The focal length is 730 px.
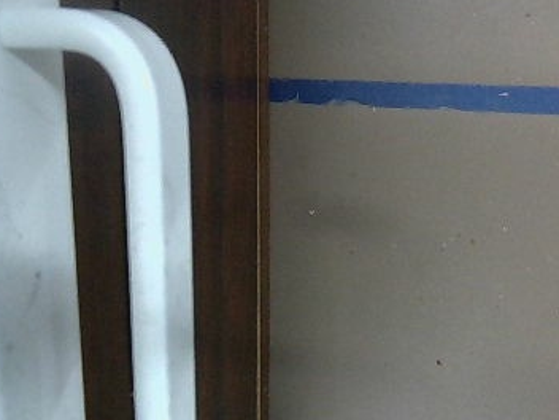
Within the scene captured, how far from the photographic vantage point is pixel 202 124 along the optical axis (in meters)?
0.23

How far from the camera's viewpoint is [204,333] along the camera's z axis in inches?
9.83

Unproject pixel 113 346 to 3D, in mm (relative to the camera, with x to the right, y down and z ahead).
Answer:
(-40, 33, 181)

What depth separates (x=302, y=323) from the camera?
312 mm

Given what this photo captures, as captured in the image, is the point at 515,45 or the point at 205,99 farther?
the point at 515,45

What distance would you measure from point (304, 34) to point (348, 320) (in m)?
0.12

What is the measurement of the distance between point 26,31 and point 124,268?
68mm

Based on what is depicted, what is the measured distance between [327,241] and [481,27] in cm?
10.2

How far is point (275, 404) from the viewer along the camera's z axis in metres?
0.32

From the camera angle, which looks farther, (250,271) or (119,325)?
(250,271)

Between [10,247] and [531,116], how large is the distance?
193 millimetres

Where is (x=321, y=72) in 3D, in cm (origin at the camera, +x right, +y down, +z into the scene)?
(1.6, -5.4, 28.6)

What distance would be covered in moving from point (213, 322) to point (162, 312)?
0.12 meters

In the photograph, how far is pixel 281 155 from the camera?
0.980 ft

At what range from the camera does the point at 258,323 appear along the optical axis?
0.989 ft

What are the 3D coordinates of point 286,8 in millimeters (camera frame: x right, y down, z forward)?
(3, -79, 285)

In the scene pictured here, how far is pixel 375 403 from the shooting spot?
309 mm

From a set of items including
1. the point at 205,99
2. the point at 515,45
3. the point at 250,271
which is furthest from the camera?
the point at 250,271

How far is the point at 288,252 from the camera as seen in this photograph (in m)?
0.31

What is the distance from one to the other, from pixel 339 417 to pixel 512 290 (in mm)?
93

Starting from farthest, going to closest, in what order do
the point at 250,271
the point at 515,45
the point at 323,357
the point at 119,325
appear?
the point at 323,357
the point at 250,271
the point at 515,45
the point at 119,325

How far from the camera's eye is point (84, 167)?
16.5 centimetres

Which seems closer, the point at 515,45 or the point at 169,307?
the point at 169,307
